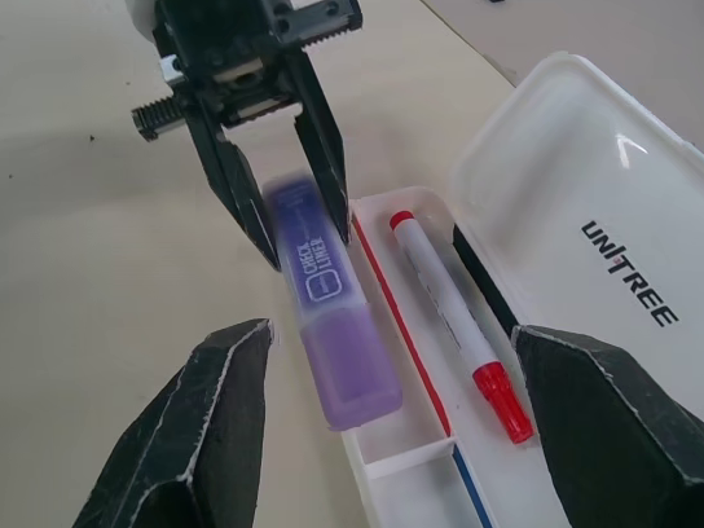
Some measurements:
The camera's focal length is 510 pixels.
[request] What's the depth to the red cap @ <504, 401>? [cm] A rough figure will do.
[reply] 20
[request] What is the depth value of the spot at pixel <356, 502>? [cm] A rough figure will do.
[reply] 19
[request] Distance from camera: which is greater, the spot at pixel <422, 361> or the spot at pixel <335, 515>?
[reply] spot at pixel <422, 361>
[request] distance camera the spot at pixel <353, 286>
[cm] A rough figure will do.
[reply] 18
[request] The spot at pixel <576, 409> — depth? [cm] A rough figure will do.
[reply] 8
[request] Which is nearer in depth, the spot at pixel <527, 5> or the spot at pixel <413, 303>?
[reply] spot at pixel <413, 303>
